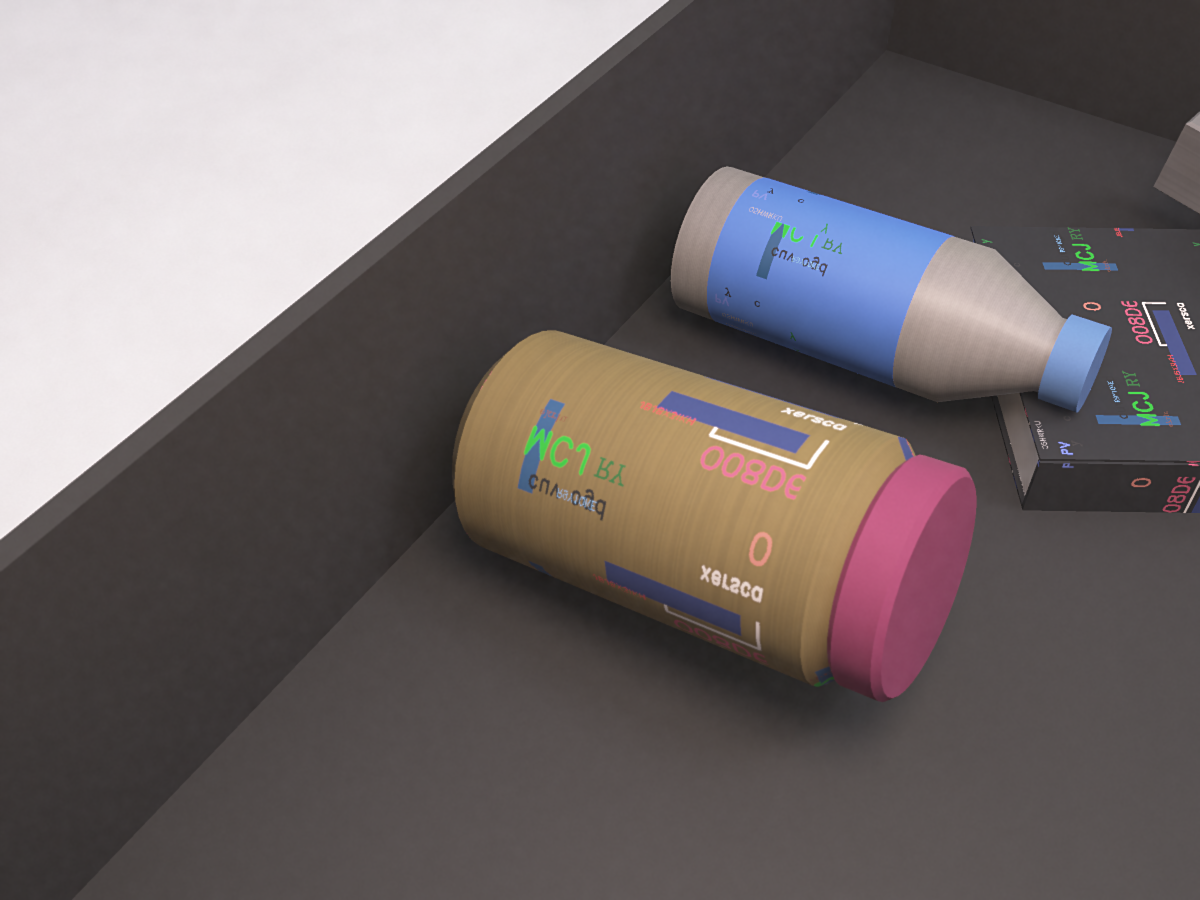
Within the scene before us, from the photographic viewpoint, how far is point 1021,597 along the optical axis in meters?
0.43

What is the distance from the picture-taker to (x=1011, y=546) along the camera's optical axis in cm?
44.0

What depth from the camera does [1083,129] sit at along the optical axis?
2.002ft

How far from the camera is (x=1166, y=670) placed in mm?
407

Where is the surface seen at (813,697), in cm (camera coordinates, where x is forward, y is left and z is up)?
(39.9, -6.4, -7.4)

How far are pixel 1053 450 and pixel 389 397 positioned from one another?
0.22 m

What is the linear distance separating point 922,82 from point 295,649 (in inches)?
16.34

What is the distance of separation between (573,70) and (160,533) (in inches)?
15.52

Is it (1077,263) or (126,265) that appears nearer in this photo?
(1077,263)

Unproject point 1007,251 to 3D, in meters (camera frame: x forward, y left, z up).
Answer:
(0.508, -0.156, 0.076)

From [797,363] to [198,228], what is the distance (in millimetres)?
257

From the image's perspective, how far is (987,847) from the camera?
36.6 cm

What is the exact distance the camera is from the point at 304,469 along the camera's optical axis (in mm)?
364

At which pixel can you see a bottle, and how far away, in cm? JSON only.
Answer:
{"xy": [876, 295], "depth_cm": 44.3}

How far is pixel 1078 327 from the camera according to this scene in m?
0.43

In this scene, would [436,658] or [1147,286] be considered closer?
[436,658]

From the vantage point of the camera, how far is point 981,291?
0.43m

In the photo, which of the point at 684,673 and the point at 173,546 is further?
the point at 684,673
